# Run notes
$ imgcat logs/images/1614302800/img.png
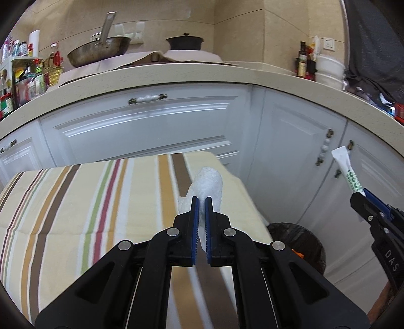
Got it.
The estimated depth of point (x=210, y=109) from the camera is 0.550m.
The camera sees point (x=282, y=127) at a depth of 0.502m.
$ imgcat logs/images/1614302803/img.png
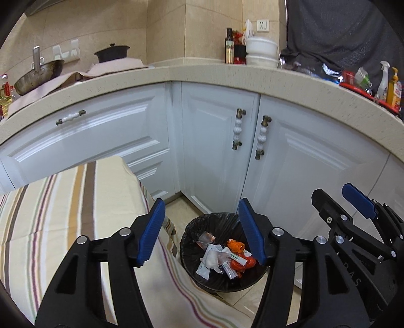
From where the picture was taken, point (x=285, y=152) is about 0.344m away.
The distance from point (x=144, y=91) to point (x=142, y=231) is 0.582m.
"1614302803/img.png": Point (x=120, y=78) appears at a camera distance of 0.425m.
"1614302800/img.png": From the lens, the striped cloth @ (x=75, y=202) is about 0.224m away.
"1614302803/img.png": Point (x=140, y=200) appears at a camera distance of 0.272m.
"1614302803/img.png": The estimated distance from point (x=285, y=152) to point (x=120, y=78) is 0.559m.
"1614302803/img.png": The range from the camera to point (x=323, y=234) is 0.307m.
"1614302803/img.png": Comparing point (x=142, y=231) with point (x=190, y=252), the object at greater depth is point (x=190, y=252).
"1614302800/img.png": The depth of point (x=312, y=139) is 0.397m.
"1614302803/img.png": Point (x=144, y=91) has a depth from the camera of 0.528m.
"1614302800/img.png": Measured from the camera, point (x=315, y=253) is 0.366m away.
